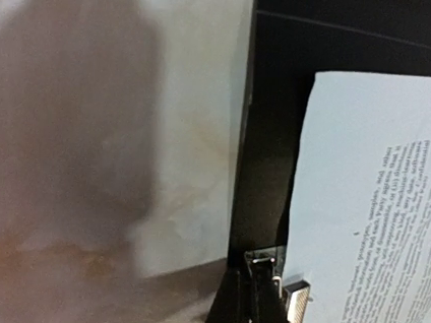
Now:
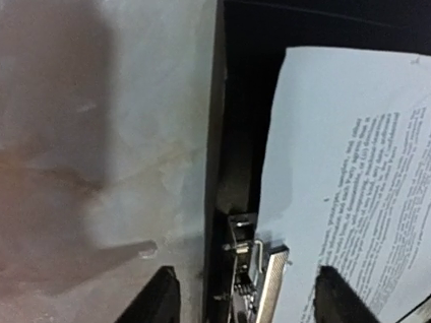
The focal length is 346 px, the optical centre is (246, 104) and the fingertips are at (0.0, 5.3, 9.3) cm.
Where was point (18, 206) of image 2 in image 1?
[25, 289]
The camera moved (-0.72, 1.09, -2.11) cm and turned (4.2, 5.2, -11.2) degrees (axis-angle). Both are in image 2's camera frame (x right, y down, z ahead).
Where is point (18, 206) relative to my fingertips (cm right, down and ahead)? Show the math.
In image 1: (25, 289)
Lens distortion: too large to triangulate
Depth ~ 8.0 cm
Right of the camera ~ -6.4 cm
Down from the camera ~ 2.9 cm
From the fingertips = (right, down, depth) - fingertips = (-6.4, 2.9, 8.0) - (0.0, 5.3, 9.3) = (-6.4, -2.4, -1.3) cm
Between the fingers? no
